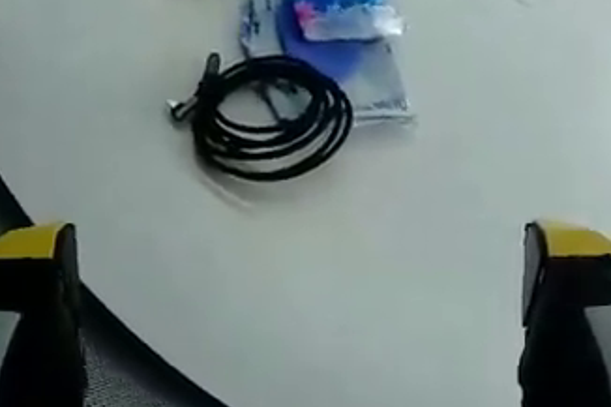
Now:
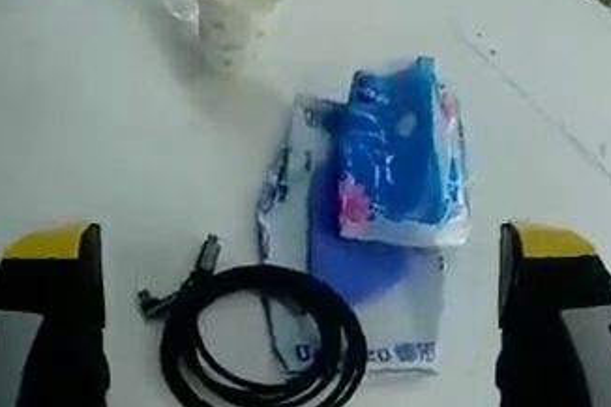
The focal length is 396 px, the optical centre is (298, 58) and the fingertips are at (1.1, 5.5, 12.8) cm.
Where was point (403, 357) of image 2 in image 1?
[382, 107]
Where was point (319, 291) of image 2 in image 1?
[301, 68]
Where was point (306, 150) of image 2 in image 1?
out of view
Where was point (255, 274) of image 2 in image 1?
[251, 69]
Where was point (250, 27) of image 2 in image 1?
out of view
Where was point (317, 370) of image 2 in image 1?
[314, 114]
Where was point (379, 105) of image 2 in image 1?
out of view
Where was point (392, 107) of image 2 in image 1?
out of view
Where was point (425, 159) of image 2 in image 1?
out of view
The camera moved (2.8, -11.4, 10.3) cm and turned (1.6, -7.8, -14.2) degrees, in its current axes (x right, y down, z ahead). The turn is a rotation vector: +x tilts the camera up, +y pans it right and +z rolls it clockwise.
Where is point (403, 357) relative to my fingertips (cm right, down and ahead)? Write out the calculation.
Match in image 1: (382, 107)
Lens distortion: too large to triangulate
Depth by eye ≈ 18.2 cm
Right of the camera ≈ 6.4 cm
Down from the camera ≈ 18.1 cm
From the fingertips = (right, down, depth) - fingertips = (6.4, 18.1, 18.2) - (1.1, 5.5, 12.8) = (5.3, 12.6, 5.4) cm
If I closed now, would that point be between the fingertips? no
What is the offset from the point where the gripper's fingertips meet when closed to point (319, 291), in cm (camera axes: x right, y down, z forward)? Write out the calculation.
Match in image 1: (301, 68)
Lens distortion: too large to triangulate
Depth by eye ≈ 19.9 cm
Right of the camera ≈ 1.2 cm
Down from the camera ≈ 13.5 cm
From the fingertips = (right, down, depth) - fingertips = (1.2, 13.5, 19.9) - (1.1, 5.5, 12.8) = (0.1, 8.0, 7.1) cm
If I closed now, would that point be between the fingertips? no
